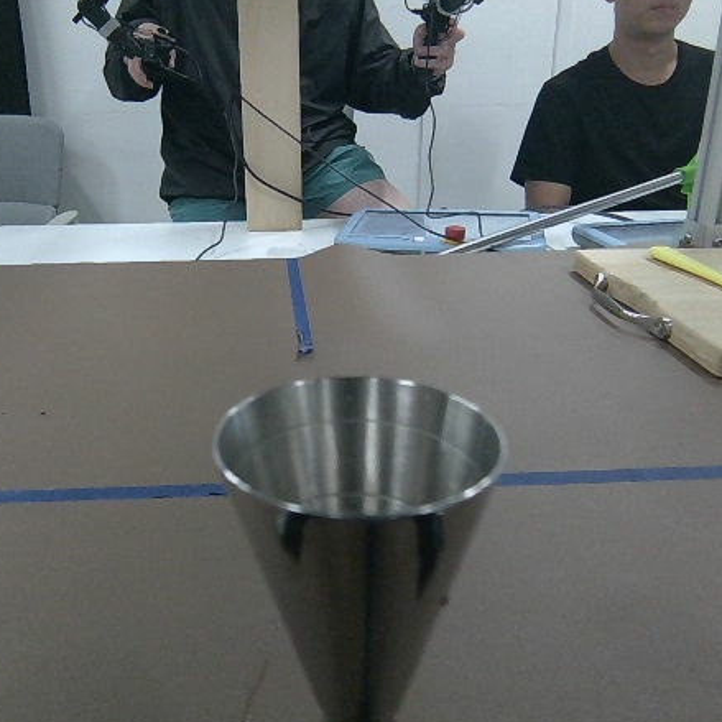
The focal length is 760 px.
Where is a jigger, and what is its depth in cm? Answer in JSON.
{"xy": [359, 477], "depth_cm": 14.7}
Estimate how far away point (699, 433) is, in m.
0.375
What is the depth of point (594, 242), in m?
1.086
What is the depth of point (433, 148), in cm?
254.8
